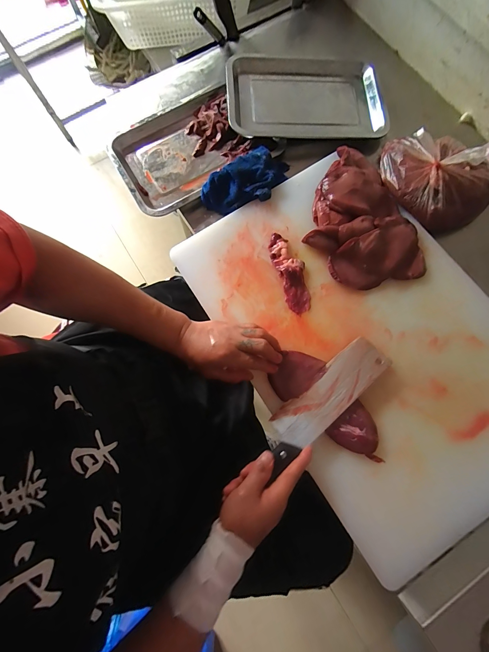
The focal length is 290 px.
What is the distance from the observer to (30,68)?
5.159ft

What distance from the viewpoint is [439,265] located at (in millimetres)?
485

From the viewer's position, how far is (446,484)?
410mm

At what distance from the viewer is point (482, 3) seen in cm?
48.0

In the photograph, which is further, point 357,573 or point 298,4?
point 357,573

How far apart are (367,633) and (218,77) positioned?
5.645 feet

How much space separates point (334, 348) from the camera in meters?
0.459

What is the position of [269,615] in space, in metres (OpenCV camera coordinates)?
(0.098, 1.130, 1.126)

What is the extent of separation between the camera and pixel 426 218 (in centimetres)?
50.1

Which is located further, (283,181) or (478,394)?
(283,181)

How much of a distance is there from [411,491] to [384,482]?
4.0cm

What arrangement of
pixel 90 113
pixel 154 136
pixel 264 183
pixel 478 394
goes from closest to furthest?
pixel 478 394 < pixel 264 183 < pixel 154 136 < pixel 90 113

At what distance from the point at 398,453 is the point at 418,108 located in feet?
2.203

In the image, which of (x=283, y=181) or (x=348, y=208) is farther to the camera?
(x=283, y=181)

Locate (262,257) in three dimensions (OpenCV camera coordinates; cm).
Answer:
(3.1, -11.8, 50.0)

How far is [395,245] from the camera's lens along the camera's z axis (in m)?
0.473

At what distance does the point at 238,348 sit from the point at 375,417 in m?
0.231

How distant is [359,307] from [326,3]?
75.7cm

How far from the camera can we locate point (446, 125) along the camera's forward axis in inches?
23.35

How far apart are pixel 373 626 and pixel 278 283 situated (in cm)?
131.0

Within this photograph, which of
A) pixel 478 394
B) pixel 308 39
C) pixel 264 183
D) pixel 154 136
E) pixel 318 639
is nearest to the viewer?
pixel 478 394

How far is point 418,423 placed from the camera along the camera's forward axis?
0.430 meters

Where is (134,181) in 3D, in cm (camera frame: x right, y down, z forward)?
(-21.0, -27.4, 54.7)
